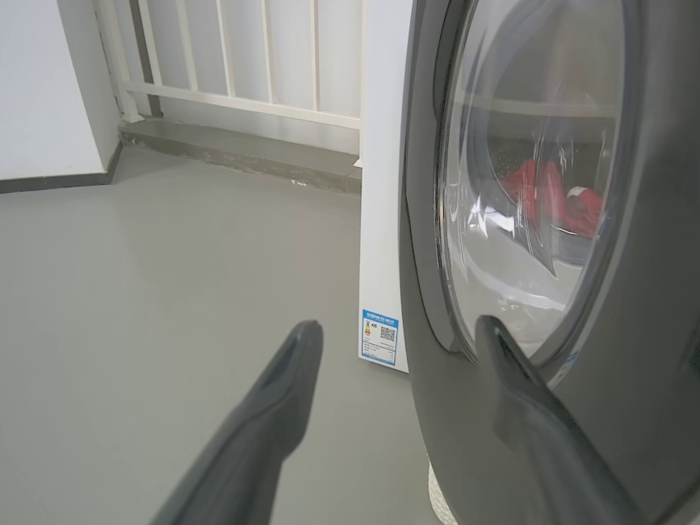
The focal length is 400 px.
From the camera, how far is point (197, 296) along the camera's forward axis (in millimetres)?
884

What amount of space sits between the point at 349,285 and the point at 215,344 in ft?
0.987

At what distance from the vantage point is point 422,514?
19.54 inches

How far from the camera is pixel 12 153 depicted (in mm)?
1175

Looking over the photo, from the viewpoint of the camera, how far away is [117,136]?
54.83 inches

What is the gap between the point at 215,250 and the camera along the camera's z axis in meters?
1.033

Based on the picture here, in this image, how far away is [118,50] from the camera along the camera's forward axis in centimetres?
130.3

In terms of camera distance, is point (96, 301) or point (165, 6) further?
point (165, 6)

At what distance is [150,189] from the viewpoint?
1.340m

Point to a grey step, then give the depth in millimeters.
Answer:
[242, 150], 1373 millimeters

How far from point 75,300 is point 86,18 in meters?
0.856

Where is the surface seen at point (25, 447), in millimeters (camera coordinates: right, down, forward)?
(-446, 254, 590)

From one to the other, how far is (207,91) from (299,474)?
1198 mm

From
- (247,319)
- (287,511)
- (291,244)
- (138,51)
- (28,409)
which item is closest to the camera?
(287,511)

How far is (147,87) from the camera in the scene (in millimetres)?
1358

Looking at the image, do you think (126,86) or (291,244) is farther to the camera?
(126,86)

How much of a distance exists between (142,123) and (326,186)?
2.344 feet

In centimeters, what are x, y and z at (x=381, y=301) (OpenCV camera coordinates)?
(5.0, 6.2, 62.0)
